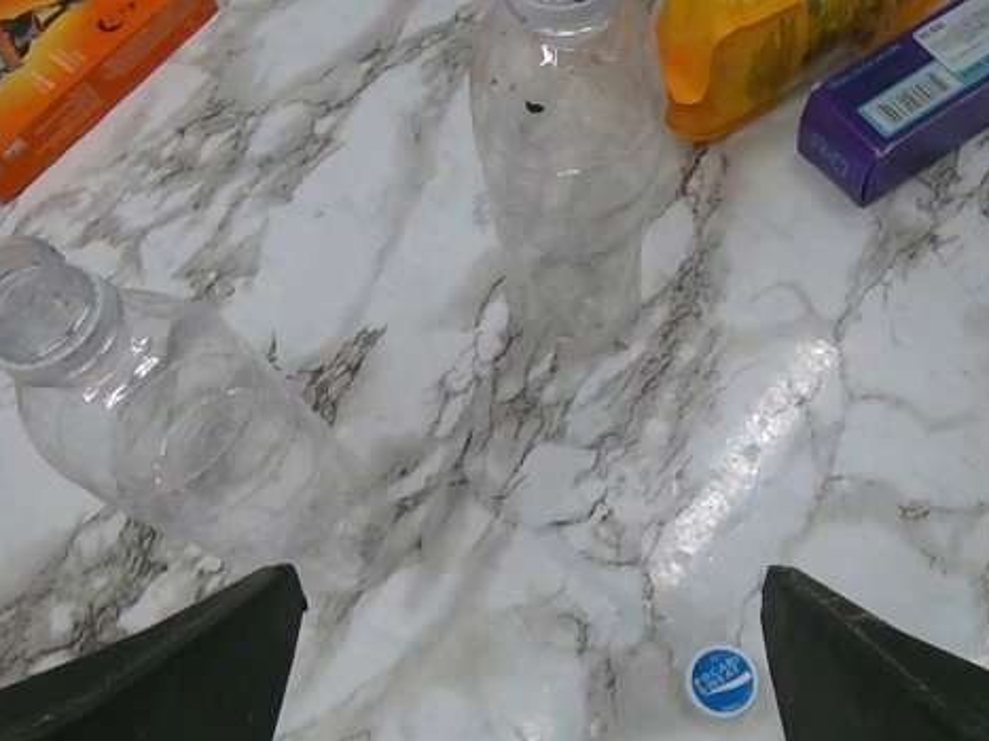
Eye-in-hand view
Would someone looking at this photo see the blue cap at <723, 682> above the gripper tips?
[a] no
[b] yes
[a]
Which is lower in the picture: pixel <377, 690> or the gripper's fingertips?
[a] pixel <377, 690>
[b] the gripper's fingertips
[a]
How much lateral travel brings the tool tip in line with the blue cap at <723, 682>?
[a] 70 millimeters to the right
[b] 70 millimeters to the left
[a]
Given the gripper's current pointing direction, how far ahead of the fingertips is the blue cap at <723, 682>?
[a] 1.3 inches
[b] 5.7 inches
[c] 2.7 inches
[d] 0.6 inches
[c]
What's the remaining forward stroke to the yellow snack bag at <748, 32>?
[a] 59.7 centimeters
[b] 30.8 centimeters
[b]
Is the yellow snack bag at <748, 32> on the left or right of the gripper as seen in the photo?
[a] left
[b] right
[b]
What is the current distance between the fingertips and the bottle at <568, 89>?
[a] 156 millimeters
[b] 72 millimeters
[a]
